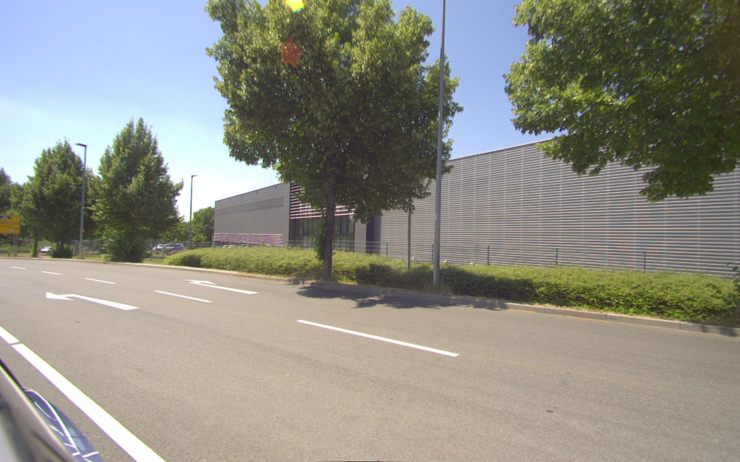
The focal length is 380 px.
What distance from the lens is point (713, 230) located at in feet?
54.1

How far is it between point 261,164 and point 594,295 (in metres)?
11.8

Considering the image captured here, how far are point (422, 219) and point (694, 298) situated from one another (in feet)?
74.8

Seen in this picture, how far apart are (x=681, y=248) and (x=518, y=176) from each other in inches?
369

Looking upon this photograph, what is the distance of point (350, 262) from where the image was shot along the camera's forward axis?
17356 millimetres

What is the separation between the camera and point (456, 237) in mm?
28464

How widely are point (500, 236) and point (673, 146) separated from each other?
17.9 metres

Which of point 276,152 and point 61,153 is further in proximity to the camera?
point 61,153

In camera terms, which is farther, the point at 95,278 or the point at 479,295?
the point at 95,278

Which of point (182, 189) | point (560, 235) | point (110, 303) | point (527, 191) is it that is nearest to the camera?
point (110, 303)

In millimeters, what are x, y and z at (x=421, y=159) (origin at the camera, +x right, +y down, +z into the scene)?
(1526, -1801, 10202)

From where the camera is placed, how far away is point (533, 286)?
11.7 meters

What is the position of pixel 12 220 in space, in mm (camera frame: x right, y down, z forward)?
(-34088, -849, 37289)

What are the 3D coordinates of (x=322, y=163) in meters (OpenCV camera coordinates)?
(-1.38, -2.15, 12.71)

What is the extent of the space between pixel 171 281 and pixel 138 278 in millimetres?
2103

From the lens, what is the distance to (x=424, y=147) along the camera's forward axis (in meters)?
10.4

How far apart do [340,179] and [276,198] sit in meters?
55.5

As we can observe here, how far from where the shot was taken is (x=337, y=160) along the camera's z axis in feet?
39.5

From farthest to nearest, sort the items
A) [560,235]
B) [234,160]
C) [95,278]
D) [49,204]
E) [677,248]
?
[49,204], [560,235], [677,248], [95,278], [234,160]

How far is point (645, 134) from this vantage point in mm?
7757

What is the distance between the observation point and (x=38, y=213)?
31.3 m

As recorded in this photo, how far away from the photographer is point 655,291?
9.83 m

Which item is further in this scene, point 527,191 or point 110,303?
point 527,191
